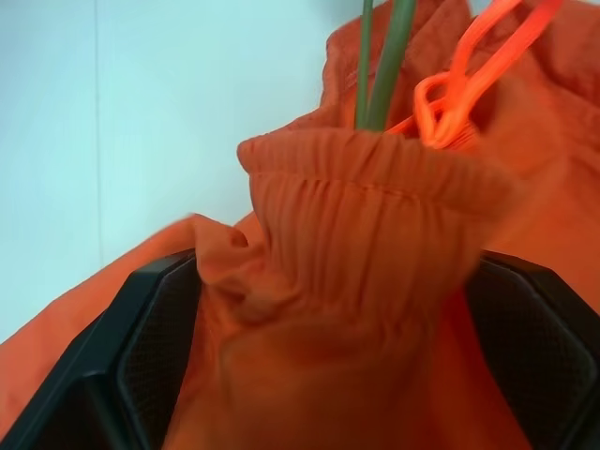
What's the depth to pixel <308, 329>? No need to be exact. 7 centimetres
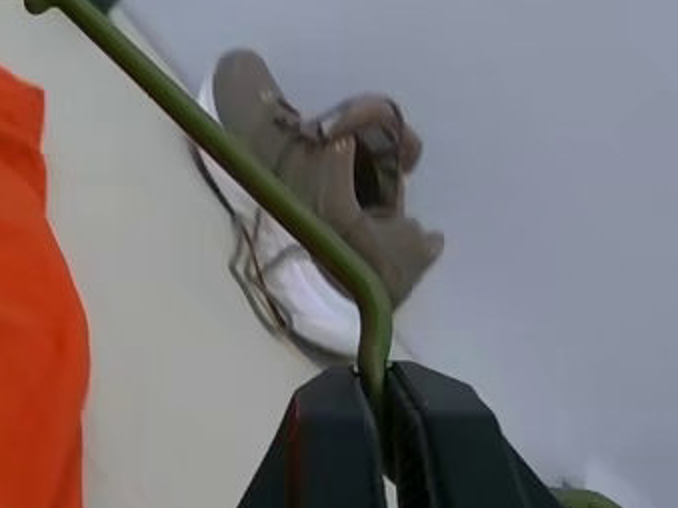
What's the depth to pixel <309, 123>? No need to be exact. 57 centimetres
